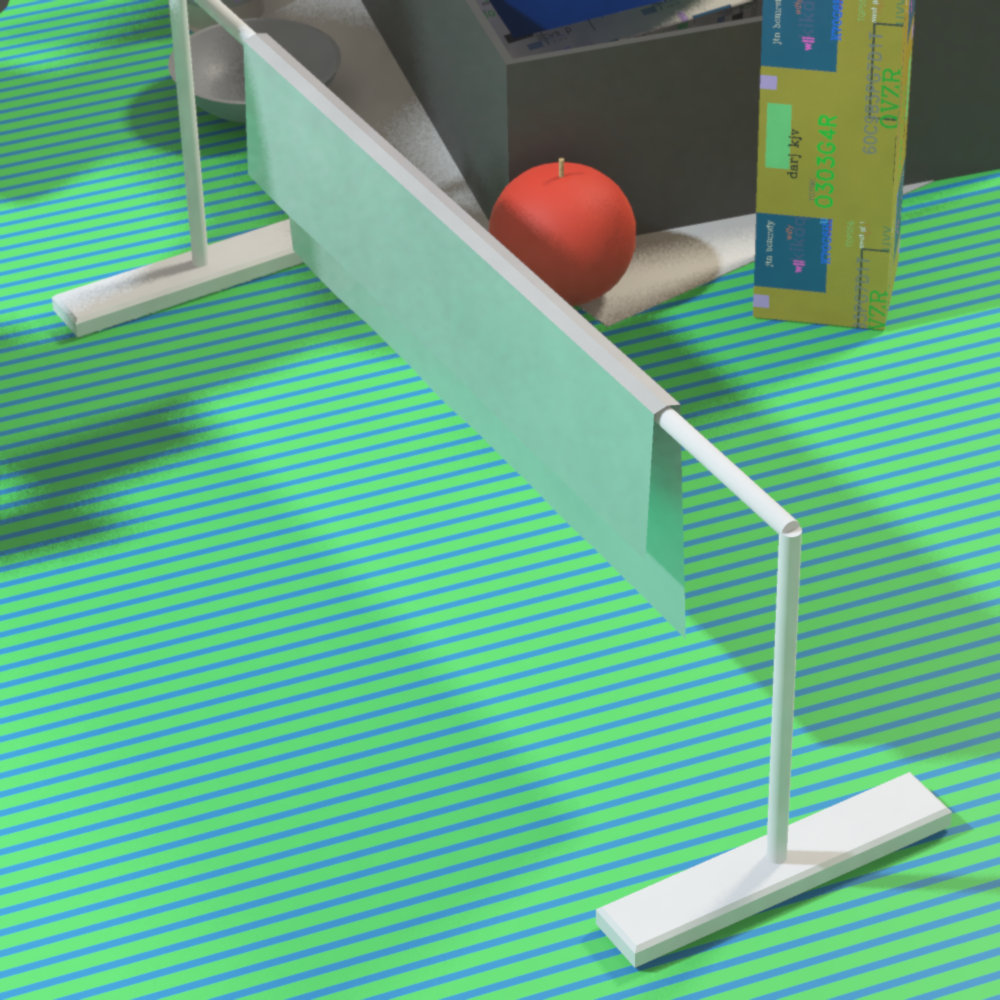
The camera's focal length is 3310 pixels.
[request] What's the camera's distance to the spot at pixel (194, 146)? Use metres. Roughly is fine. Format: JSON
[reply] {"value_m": 1.7}
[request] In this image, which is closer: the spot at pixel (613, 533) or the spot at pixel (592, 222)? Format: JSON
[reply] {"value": "spot at pixel (613, 533)"}
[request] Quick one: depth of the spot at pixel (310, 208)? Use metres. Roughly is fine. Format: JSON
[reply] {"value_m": 1.6}
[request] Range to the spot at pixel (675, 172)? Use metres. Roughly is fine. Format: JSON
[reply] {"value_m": 1.8}
